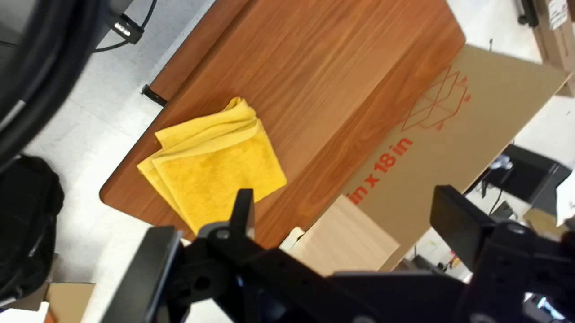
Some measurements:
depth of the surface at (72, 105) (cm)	103.7
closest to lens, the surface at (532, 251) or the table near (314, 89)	surface at (532, 251)
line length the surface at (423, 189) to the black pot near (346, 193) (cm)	No black pot visible
